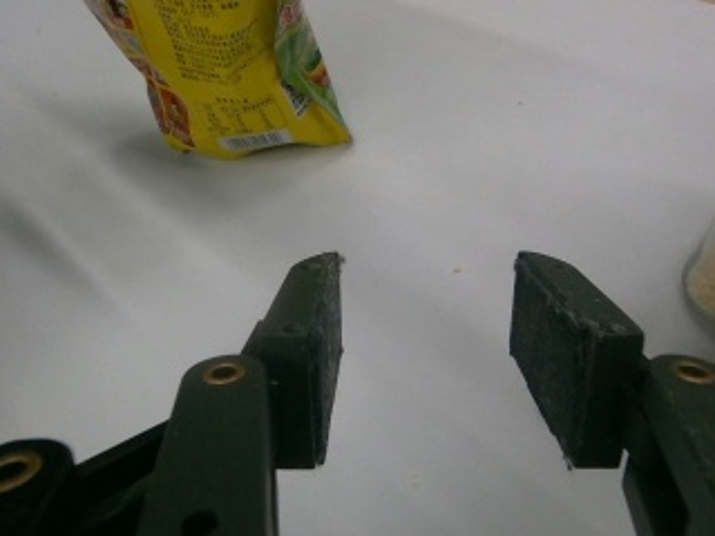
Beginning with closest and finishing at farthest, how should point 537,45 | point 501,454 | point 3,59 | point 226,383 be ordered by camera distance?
point 226,383, point 501,454, point 537,45, point 3,59

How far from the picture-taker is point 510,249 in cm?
19.4

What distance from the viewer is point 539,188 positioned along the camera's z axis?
208 mm

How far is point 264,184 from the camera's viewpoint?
9.44 inches

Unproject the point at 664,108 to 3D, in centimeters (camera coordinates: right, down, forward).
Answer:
(14.8, -7.7, 22.2)

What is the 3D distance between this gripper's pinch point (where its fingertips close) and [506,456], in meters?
0.073

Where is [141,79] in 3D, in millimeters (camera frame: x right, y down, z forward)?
(-134, -118, 312)

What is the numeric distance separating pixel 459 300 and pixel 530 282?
0.094m

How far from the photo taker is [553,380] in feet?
0.272

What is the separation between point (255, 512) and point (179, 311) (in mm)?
170

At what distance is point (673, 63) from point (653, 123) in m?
0.050

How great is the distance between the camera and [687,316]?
0.164m

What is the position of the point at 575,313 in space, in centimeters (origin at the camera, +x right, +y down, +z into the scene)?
(3.5, 0.7, 7.5)

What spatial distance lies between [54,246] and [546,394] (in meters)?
0.239

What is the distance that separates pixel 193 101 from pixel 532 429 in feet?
0.610

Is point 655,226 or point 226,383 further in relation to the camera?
point 655,226

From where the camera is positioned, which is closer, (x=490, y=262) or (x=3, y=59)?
(x=490, y=262)

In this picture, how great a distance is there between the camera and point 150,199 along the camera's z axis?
24.8 centimetres

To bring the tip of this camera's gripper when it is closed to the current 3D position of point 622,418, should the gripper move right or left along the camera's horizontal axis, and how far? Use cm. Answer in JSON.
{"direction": "right", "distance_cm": 2.4}

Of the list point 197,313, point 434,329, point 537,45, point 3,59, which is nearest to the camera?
point 434,329

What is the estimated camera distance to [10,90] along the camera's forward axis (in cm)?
33.0

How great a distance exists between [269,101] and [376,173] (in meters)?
0.058

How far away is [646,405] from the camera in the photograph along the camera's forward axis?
6.6cm

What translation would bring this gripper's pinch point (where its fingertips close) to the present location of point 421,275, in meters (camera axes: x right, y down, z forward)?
(0.009, -0.003, 0.083)

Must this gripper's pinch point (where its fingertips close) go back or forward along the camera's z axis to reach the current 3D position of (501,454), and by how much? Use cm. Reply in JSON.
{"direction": "forward", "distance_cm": 4.0}

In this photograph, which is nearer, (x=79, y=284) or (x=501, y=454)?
(x=501, y=454)

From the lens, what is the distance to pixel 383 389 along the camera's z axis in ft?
0.562
